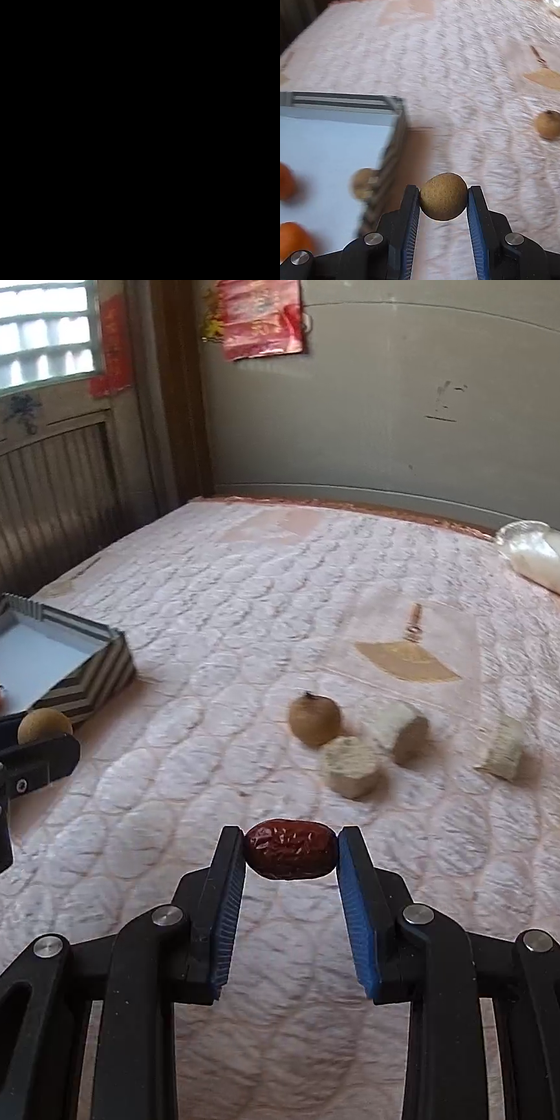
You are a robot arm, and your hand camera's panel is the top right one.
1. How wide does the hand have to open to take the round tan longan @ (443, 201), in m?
0.023 m
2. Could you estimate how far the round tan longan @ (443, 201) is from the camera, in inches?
4.3 in or so.
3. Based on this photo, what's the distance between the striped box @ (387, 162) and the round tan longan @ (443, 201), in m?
About 0.075 m, straight-line.
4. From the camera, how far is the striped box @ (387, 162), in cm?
Its depth is about 17.2 cm.
